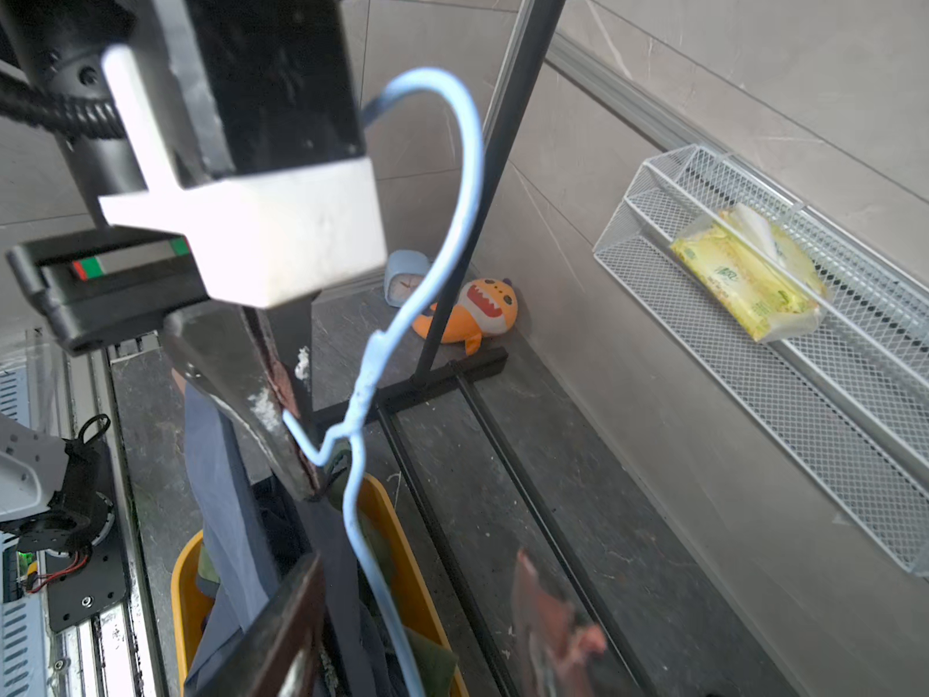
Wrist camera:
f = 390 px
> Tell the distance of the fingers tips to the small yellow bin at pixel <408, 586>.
around 16.9 in
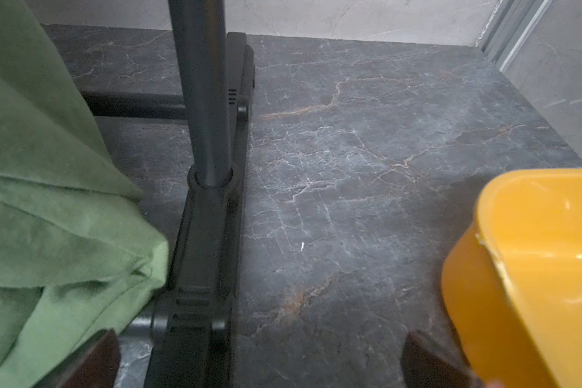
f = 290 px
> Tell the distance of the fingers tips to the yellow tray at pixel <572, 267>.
around 8.8 in
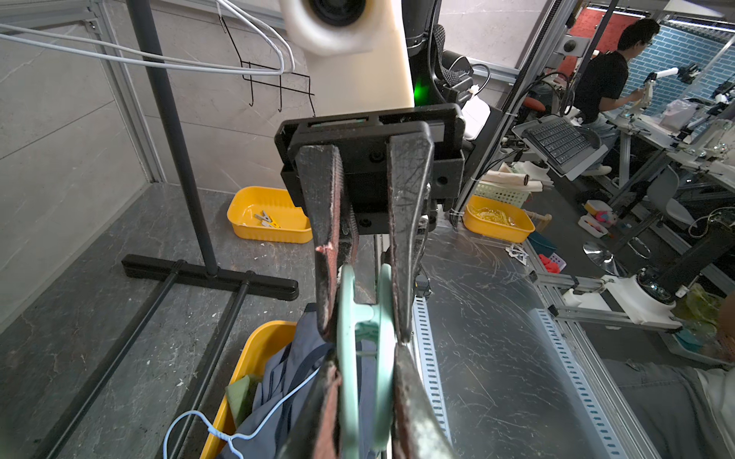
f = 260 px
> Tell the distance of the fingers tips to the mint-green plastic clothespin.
around 0.6 in
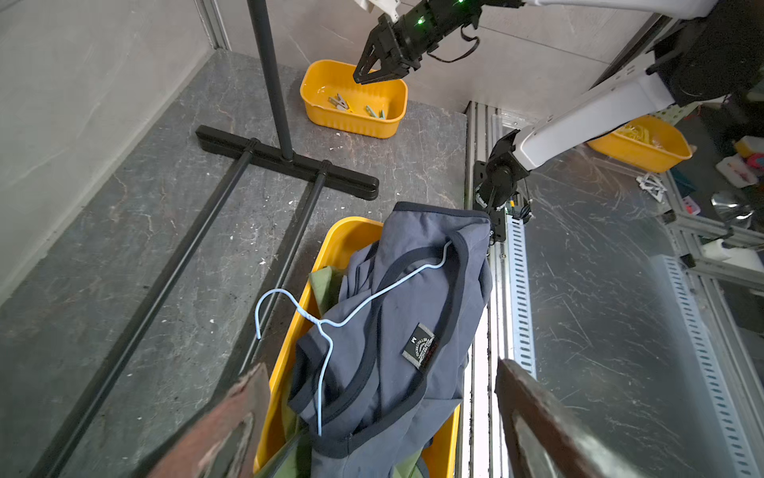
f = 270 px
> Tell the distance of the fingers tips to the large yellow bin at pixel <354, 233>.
around 15.5 in
